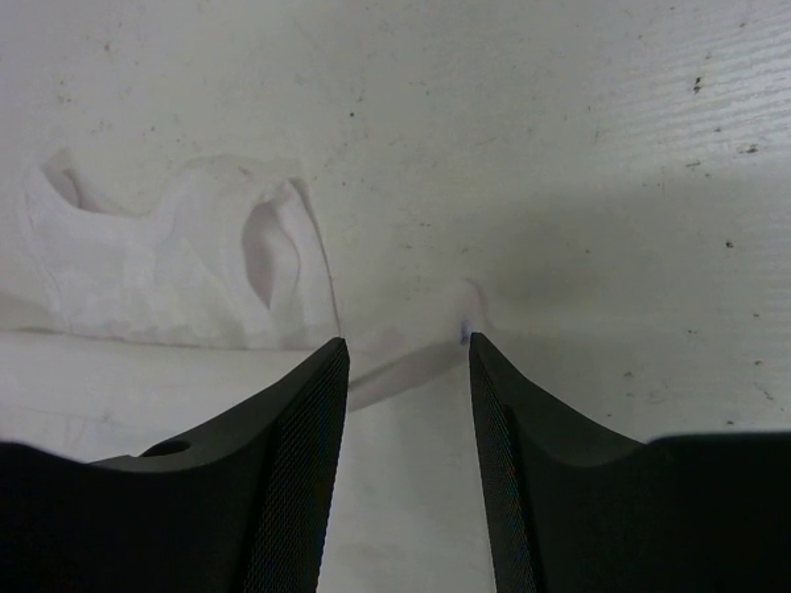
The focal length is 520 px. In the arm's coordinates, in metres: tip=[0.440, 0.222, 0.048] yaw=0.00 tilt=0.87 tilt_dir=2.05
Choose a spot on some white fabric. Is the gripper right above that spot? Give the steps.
White fabric: pixel (225, 270)
Where the gripper would land: (444, 331)
Gap right in the image ≈ -0.099 m
Gap up in the image ≈ 0.017 m
Image right, in the arm's axes = (cos(yaw), sin(yaw)) = (cos(0.00), sin(0.00)) = (1.000, 0.000)
Image up, in the arm's axes = (-sin(yaw), cos(yaw)) = (0.000, 1.000)
Move = gap right × image right + gap up × image up = -0.099 × (1.000, 0.000) + 0.017 × (0.000, 1.000) = (-0.099, 0.017) m
New position = tip + move = (0.440, 0.222) + (-0.099, 0.017) = (0.341, 0.239) m
Length of the move = √((-0.099)² + 0.017²) = 0.100 m
Lined up (within 0.02 m)? 0.100 ≥ 0.02, so no
